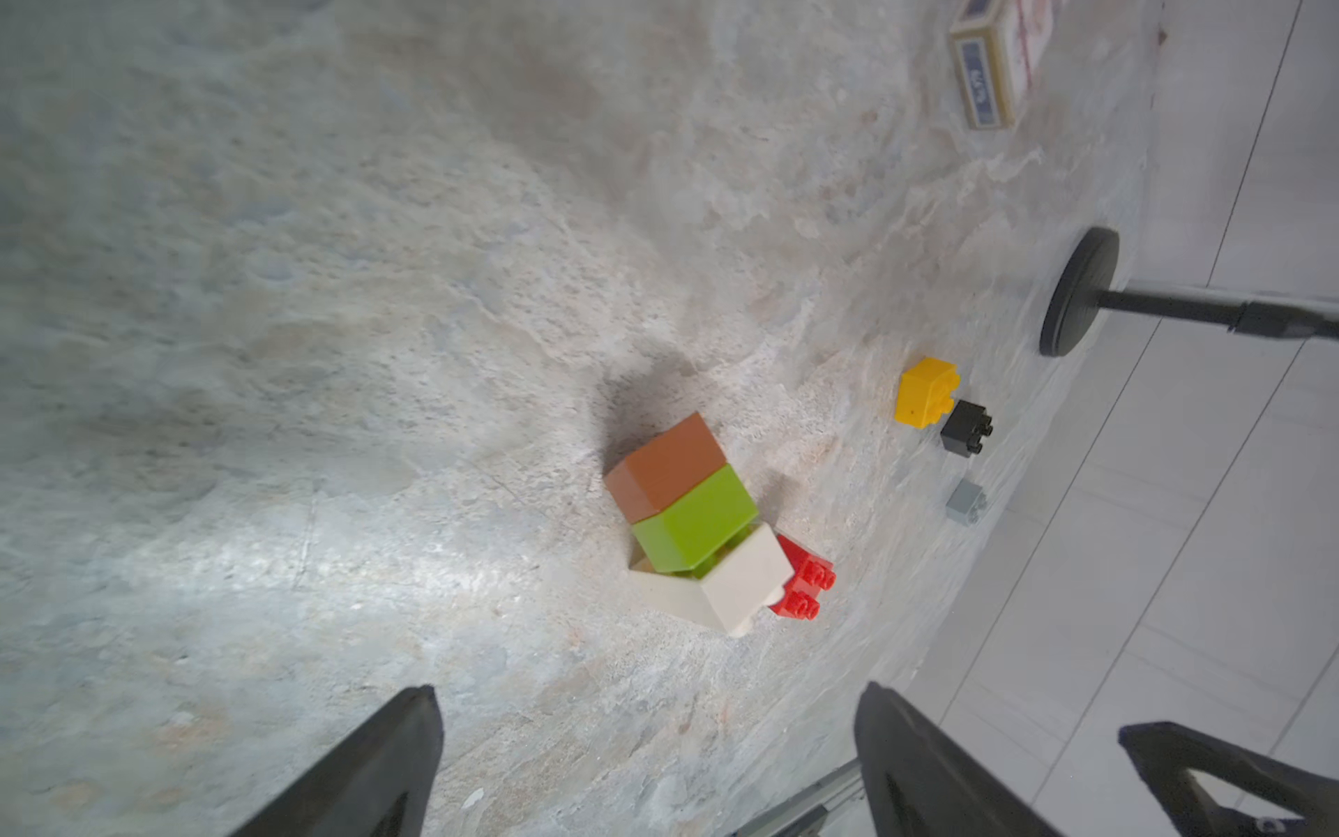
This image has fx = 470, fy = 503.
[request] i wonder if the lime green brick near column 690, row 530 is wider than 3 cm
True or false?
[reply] false
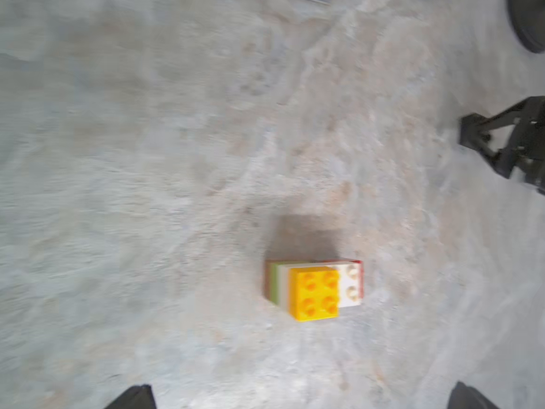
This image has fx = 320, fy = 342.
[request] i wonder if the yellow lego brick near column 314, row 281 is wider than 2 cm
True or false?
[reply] true
